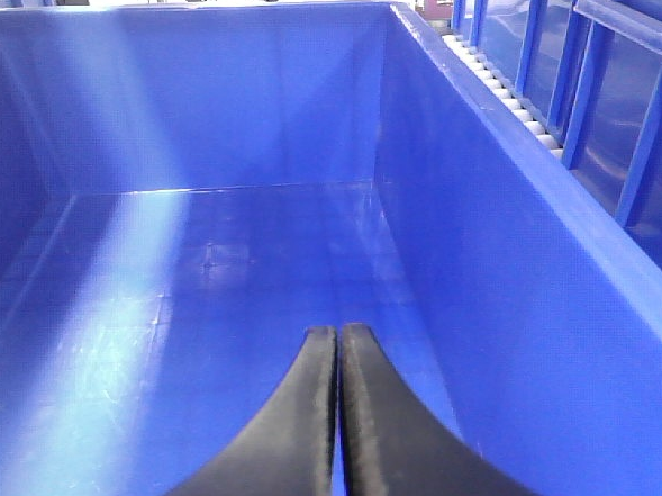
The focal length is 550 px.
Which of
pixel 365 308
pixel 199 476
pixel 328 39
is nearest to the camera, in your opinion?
pixel 199 476

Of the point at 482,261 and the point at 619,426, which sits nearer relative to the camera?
the point at 619,426

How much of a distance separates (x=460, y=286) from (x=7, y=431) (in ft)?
0.86

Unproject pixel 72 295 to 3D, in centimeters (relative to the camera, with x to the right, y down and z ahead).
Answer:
(-18.7, 3.4, 40.9)

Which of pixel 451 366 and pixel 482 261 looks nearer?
pixel 482 261

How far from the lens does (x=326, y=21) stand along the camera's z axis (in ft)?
1.49

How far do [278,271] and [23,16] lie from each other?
28.1 centimetres

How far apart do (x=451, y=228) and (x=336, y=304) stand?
118 mm

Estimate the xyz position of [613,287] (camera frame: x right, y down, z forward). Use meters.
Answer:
(0.084, 0.012, 0.167)

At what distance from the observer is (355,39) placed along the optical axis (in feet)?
1.52

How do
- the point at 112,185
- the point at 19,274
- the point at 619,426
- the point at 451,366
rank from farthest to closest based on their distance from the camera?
the point at 112,185
the point at 19,274
the point at 451,366
the point at 619,426

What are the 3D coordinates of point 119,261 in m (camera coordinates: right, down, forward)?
(-0.166, 0.010, 0.442)

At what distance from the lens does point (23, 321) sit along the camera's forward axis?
38.7 centimetres

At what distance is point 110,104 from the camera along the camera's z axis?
0.48m

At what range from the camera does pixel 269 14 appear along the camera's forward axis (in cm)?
44.6

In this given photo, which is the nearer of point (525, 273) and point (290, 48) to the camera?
point (525, 273)

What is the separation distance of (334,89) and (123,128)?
189 millimetres

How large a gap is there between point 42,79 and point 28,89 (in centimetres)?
1.5

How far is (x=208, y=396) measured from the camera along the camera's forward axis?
0.33 meters

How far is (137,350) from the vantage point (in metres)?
0.36

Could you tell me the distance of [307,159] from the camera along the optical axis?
522 mm

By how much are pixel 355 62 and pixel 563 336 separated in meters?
0.34

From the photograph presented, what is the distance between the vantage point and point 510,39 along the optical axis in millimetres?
730
